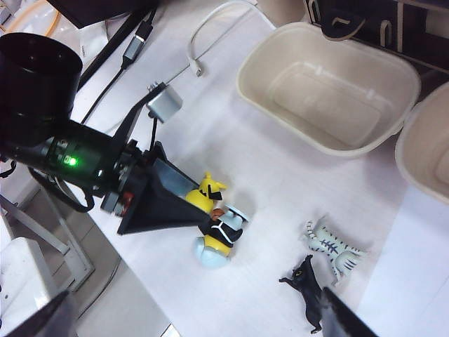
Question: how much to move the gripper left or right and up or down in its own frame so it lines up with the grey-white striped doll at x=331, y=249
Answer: 10.0 cm right / 13.4 cm down

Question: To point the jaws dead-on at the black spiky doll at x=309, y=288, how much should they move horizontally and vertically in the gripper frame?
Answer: 7.8 cm right / 15.9 cm down

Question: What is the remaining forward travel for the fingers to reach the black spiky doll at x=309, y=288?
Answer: 12.6 cm

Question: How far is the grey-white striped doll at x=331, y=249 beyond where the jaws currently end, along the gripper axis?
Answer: 14.9 cm

